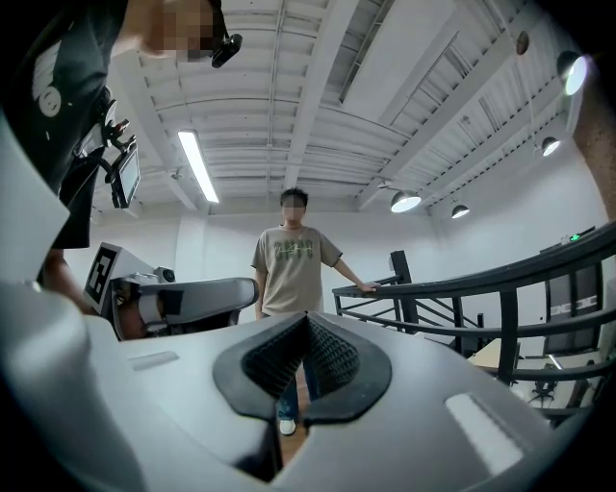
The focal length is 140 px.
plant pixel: Not in frame.
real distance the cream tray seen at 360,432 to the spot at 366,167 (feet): Not in the image.
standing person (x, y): 291,255
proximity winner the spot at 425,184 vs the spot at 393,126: spot at 393,126
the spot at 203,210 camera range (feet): 9
